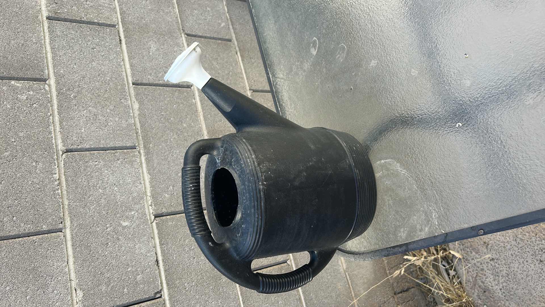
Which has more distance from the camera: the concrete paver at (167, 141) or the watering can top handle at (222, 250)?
concrete paver

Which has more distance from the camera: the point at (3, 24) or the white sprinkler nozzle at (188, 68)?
point at (3, 24)

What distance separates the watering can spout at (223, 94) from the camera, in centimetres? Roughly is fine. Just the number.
99

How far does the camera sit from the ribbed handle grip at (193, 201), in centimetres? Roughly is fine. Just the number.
93

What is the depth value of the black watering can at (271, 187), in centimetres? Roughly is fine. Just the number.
89

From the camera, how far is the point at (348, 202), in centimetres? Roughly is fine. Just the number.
97

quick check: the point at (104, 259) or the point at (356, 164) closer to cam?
point at (356, 164)

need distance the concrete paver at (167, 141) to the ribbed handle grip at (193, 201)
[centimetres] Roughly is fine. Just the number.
41

